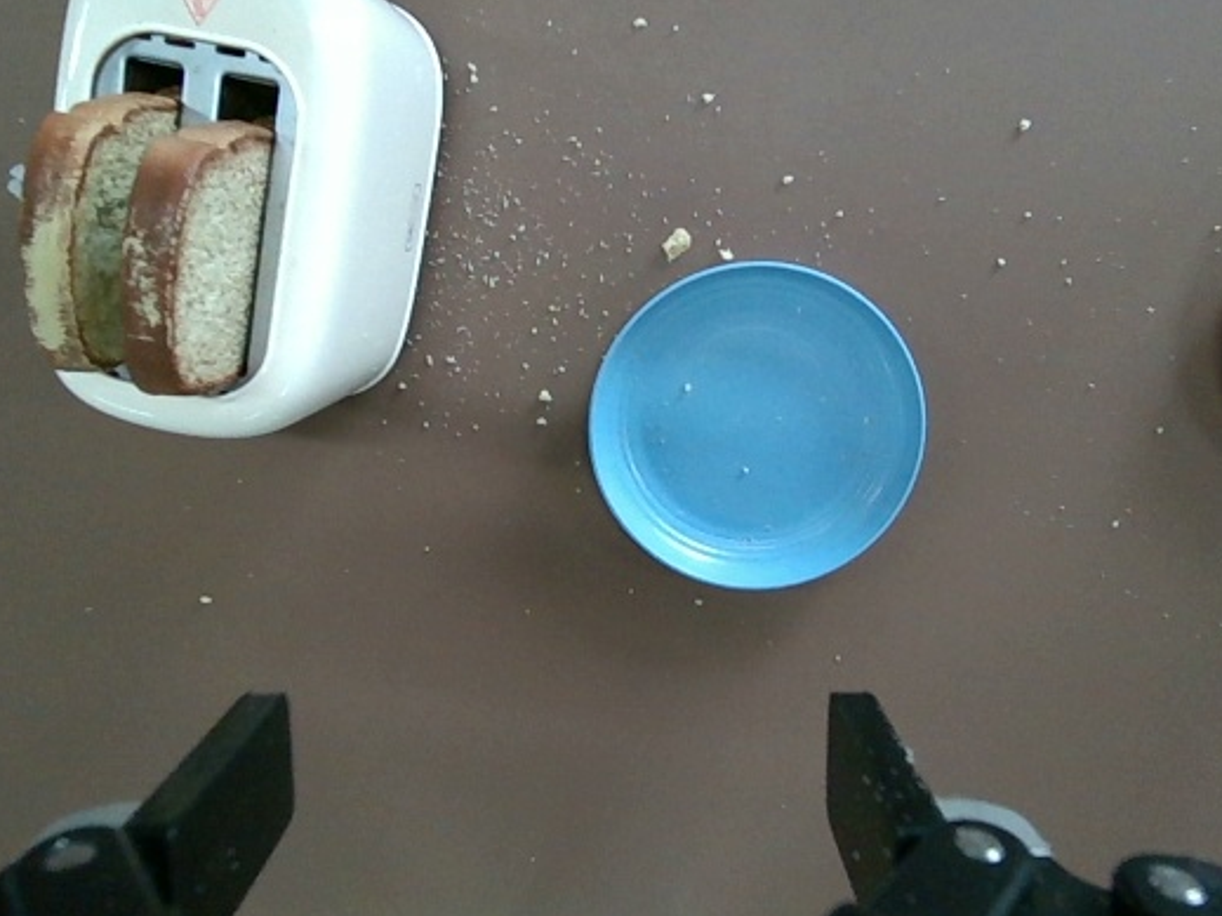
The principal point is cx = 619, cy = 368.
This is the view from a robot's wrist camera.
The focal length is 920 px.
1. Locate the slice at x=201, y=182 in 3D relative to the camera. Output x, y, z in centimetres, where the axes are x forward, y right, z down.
(33.1, -15.3, -6.8)
